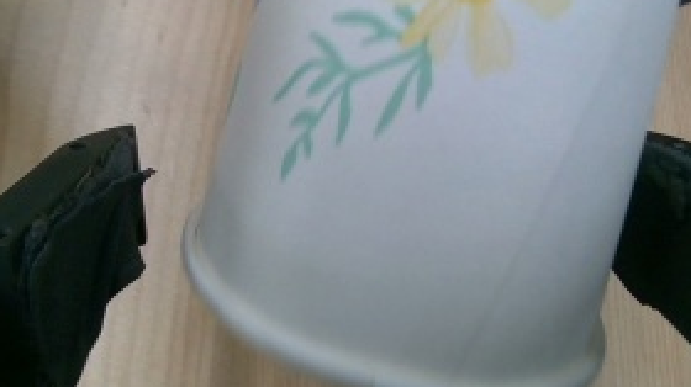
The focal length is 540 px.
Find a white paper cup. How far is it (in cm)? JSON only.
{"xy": [401, 235], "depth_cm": 6.1}
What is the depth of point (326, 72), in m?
0.062
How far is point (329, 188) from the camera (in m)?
0.062
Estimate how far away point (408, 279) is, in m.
0.062
